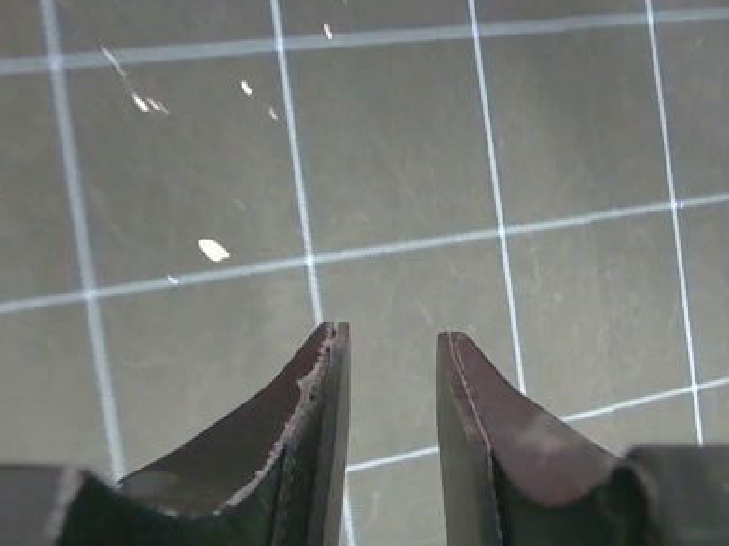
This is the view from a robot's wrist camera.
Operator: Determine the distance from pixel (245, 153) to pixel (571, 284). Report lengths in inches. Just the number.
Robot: 7.5
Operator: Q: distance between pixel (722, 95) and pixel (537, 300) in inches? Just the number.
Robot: 6.7
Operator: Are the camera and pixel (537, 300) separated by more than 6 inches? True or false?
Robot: True
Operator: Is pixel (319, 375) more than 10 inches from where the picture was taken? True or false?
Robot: False
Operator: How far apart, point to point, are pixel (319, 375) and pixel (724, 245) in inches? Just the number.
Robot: 15.0
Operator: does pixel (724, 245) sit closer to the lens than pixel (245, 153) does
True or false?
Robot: False
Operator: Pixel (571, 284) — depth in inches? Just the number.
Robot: 15.8
